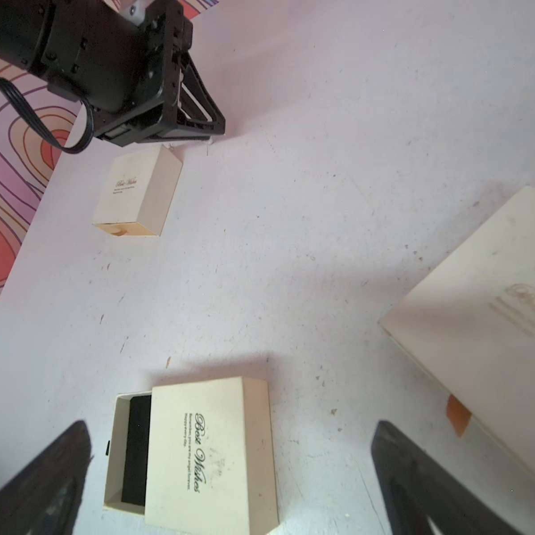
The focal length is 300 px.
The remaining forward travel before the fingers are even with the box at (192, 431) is 7 cm.
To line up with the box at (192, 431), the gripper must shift left.
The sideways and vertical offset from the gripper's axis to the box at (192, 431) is 3 cm to the left and 9 cm down.
